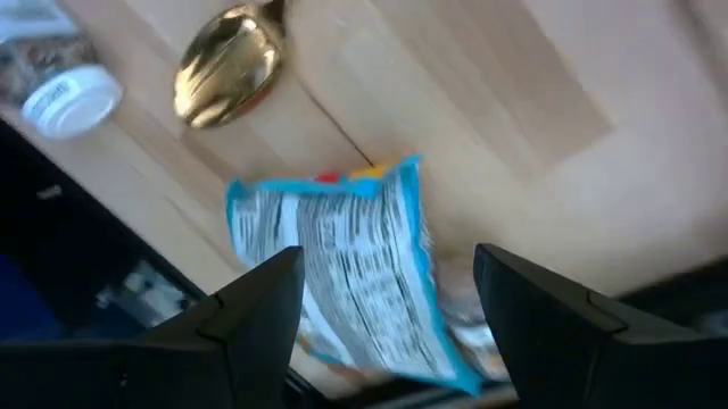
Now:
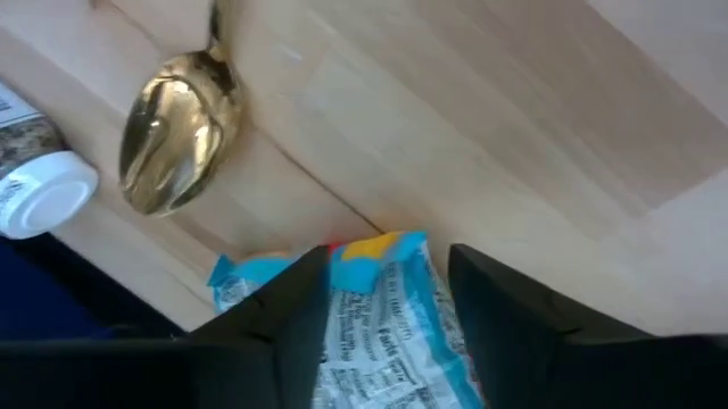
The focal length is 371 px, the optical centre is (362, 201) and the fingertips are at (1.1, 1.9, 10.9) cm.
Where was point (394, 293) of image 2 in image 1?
[394, 196]
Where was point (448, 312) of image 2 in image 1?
[423, 221]
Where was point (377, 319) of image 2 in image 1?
[379, 214]
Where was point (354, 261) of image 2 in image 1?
[358, 181]
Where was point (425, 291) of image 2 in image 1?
[414, 198]
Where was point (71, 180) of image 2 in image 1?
[102, 92]
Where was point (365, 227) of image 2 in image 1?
[363, 162]
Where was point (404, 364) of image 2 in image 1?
[392, 249]
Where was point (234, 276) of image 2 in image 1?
[251, 190]
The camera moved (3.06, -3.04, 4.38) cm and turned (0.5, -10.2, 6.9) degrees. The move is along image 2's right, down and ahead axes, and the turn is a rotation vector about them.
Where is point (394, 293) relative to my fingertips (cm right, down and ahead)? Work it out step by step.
Match in image 1: (394, 196)
Lens distortion: small
With the camera's turn undone = (394, 196) rotated by (-0.5, 10.2, -6.9) degrees = (461, 191)
Parallax in y = 191 - 293 = -102 px
Pixels from centre = 191 - 201 = -10 px
Depth = (focal length * move down - pixels from centre * move ahead) / parallax = (371 * (-3.04) - (-10) * 4.38) / (-102) = (-1127.84 - (-43.8)) / (-102) = -1084.04 / (-102) = 10.6 cm
Right of the camera = (x - centre x) * depth / focal length = (394 - 362) * 10.6 / 371 = 0.9 cm
Down from the camera = (y - centre y) * depth / focal length = (293 - 201) * 10.6 / 371 = 2.6 cm
From the fingertips = (right, down, depth) - fingertips = (0.9, 2.6, 10.6) - (1.1, 1.9, 10.9) = (-0.2, 0.7, -0.3) cm
Between the fingers? yes
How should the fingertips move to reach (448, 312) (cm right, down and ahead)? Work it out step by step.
Match in image 1: (423, 221)
Lens distortion: small
With the camera's turn undone = (423, 221) rotated by (-0.5, 10.2, -6.9) degrees = (496, 213)
Parallax in y = 213 - 312 = -99 px
Pixels from centre = 213 - 201 = 12 px
Depth = (focal length * move down - pixels from centre * move ahead) / parallax = (371 * (-3.04) - 12 * 4.38) / (-99) = (-1127.84 - 52.56) / (-99) = -1180.4 / (-99) = 11.9 cm
Right of the camera = (x - centre x) * depth / focal length = (448 - 362) * 11.9 / 371 = 2.8 cm
Down from the camera = (y - centre y) * depth / focal length = (312 - 201) * 11.9 / 371 = 3.6 cm
From the fingertips = (right, down, depth) - fingertips = (2.8, 3.6, 11.9) - (1.1, 1.9, 10.9) = (1.7, 1.7, 1.0) cm
Between the fingers? no
